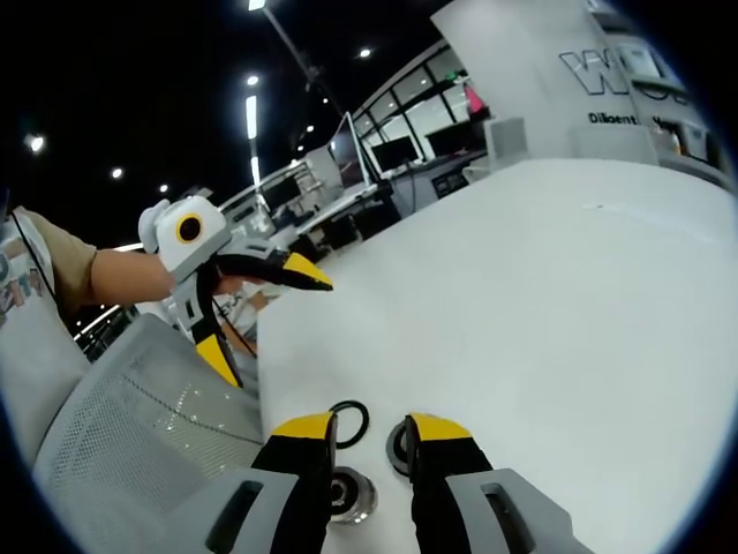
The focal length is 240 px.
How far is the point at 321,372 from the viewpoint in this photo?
0.258m

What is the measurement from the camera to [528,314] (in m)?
0.194

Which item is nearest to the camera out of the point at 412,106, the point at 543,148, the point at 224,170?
the point at 543,148

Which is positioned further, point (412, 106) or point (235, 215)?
point (235, 215)

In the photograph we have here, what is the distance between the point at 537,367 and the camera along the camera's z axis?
0.147 m

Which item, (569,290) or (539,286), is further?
(539,286)

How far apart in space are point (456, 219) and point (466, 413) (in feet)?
1.423

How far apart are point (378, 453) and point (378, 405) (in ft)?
0.147

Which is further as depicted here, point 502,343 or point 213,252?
point 213,252

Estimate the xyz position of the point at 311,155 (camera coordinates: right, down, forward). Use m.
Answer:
(-1.159, -2.673, 4.098)

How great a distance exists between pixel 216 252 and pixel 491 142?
157.5cm

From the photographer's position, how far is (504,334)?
0.628 ft

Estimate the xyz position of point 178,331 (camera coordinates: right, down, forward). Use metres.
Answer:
(-0.274, 0.055, 0.264)

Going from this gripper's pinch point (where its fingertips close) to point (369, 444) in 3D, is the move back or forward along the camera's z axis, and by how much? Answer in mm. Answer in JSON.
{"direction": "forward", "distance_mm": 33}

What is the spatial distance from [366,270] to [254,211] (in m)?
4.432

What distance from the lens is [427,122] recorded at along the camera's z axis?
9.408 feet

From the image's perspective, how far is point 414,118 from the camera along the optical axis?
9.777 feet

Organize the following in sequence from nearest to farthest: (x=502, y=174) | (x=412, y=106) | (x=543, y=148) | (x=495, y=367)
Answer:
(x=495, y=367) < (x=502, y=174) < (x=543, y=148) < (x=412, y=106)

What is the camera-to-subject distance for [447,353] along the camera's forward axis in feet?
0.672

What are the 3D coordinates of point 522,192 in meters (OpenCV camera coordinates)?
(0.370, -0.248, 0.479)

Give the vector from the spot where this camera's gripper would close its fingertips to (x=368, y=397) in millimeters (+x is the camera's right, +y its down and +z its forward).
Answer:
(-7, 30, 75)

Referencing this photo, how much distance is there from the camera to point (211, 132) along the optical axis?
207.4 cm

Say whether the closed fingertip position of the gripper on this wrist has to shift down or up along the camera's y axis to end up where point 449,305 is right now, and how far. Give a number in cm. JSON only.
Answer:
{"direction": "up", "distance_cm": 4.8}

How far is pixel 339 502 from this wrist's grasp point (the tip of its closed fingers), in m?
0.072

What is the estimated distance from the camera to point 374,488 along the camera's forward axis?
0.124m

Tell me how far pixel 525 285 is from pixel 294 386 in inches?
10.98

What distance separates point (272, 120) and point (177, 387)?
3799 millimetres
